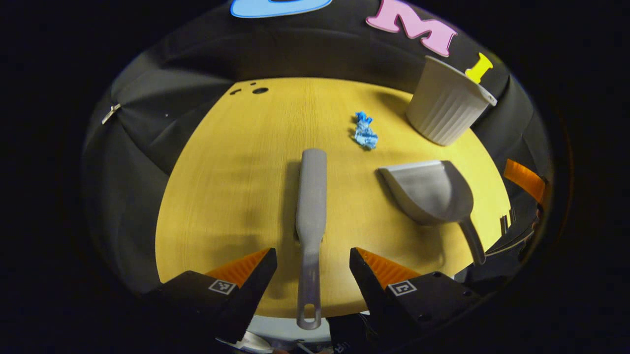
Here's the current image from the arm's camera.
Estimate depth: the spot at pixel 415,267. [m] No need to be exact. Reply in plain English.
From where the picture was taken, the spot at pixel 415,267 is about 0.18 metres away.
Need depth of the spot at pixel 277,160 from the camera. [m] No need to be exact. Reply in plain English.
From where the picture was taken, the spot at pixel 277,160 is about 0.26 metres away.
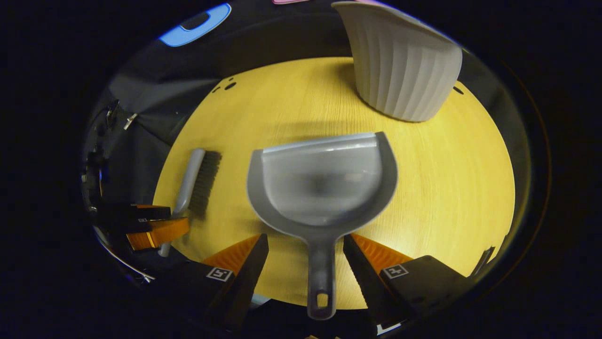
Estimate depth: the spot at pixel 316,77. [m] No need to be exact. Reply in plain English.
From where the picture was taken, the spot at pixel 316,77 is about 0.31 metres away.
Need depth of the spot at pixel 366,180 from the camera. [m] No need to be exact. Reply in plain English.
From where the picture was taken, the spot at pixel 366,180 is about 0.18 metres away.
